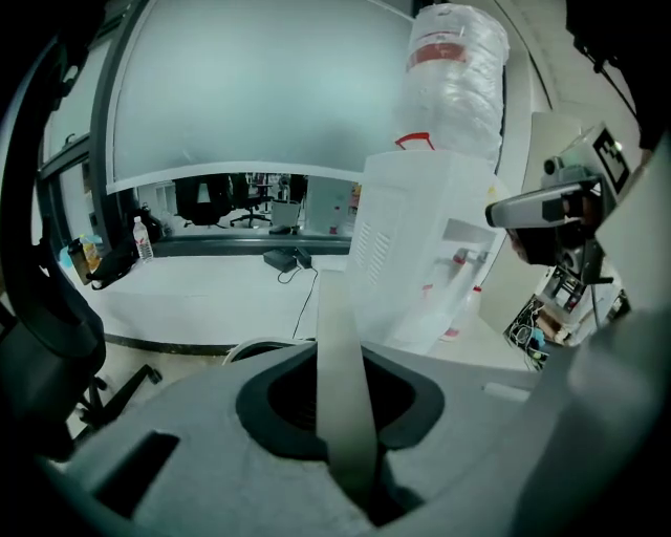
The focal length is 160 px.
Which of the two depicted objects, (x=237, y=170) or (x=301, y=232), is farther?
(x=301, y=232)

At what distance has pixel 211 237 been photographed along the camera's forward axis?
0.725m

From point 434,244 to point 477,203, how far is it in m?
0.116

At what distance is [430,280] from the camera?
0.328 metres

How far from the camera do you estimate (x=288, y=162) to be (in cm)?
63.2

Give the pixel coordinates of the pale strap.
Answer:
[344,387]

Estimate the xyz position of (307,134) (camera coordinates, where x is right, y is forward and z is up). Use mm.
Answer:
(-129, 587, 592)

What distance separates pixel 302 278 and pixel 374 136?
788 millimetres

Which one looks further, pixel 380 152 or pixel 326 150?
pixel 380 152

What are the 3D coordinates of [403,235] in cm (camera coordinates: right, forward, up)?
(12.7, 28.5, 5.8)

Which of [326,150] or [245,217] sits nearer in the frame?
[326,150]

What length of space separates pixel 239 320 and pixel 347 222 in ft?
2.917

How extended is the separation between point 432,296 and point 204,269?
0.839 meters

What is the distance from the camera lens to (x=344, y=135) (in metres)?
0.631

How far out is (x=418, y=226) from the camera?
24.7 centimetres

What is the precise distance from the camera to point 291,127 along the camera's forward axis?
0.550 m

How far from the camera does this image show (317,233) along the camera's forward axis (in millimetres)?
1057

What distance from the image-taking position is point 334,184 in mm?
980
